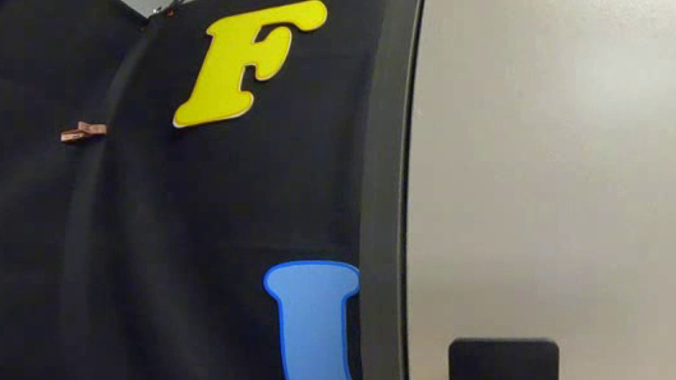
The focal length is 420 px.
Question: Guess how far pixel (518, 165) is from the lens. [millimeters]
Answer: 146

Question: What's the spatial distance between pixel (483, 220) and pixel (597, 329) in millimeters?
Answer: 62

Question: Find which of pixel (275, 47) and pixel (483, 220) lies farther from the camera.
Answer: pixel (275, 47)

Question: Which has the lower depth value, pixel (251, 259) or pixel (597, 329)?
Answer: pixel (597, 329)

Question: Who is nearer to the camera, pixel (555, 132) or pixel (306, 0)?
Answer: pixel (555, 132)

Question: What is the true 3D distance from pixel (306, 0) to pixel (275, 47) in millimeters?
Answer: 146

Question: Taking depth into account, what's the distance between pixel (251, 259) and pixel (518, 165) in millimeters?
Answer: 589

